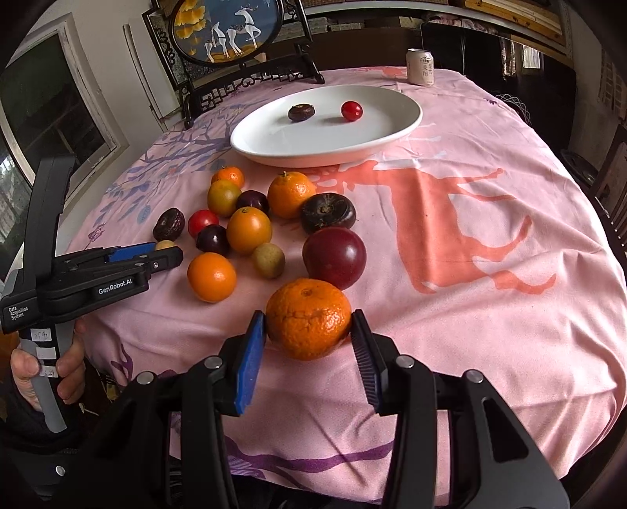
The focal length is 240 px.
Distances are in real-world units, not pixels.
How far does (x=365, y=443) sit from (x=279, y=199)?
0.178 m

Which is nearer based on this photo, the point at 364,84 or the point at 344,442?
the point at 344,442

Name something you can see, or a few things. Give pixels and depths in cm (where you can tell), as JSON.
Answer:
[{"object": "mandarin", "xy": [308, 318], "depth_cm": 10.5}, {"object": "dark fruit", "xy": [300, 112], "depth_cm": 31.3}, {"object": "white oval plate", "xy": [274, 141], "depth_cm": 30.1}, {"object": "framed deer screen", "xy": [231, 31]}, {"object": "cherry tomato", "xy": [351, 111], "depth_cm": 27.9}, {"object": "drink can", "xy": [420, 66], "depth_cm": 36.4}]

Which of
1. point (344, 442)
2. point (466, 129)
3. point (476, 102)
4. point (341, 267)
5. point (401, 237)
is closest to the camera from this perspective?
point (344, 442)

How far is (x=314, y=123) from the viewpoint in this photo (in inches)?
12.34

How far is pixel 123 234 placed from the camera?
26.8 cm

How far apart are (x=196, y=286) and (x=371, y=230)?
135 mm

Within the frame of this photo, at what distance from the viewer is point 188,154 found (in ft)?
1.240

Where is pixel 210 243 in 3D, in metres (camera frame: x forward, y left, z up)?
(0.182, 0.080, 0.010)

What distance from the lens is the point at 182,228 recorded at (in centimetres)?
22.9

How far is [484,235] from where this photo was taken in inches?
5.98

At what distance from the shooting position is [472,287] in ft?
0.401

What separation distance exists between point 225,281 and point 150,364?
3.35 inches

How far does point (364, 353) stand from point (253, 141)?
306 millimetres

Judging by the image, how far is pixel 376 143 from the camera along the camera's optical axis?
197 mm

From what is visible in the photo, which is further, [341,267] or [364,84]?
[364,84]

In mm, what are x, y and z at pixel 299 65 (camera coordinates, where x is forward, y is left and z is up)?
(517, 30, 530)

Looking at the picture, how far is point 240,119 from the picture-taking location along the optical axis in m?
0.419
